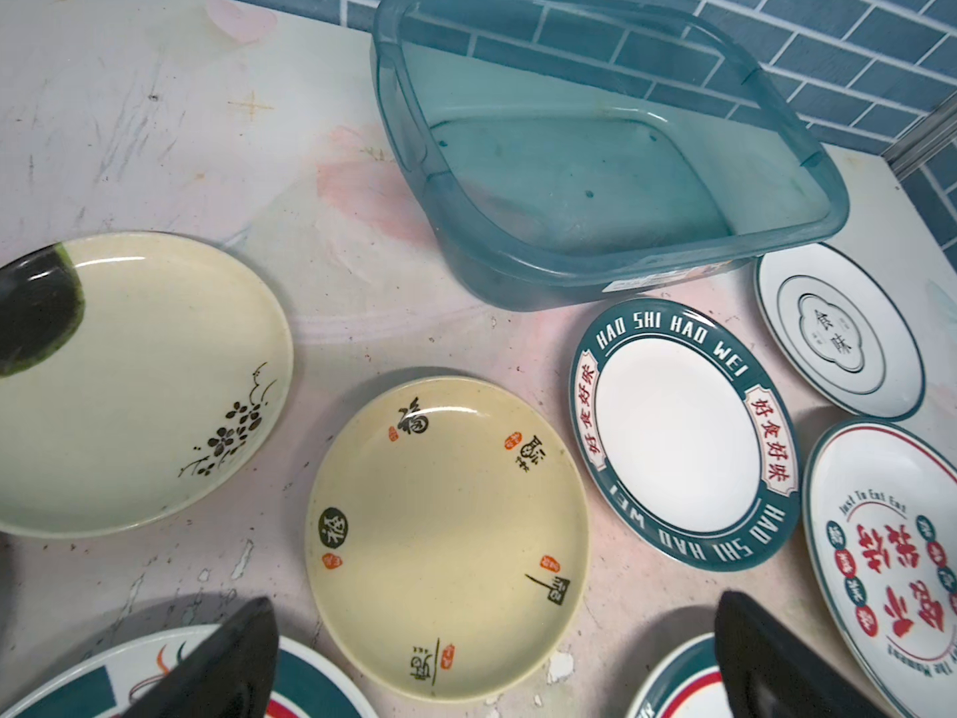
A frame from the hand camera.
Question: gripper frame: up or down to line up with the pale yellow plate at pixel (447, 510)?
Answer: Down.

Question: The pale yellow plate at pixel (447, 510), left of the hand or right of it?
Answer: left

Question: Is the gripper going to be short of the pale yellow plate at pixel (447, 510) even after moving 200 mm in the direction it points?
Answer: No.

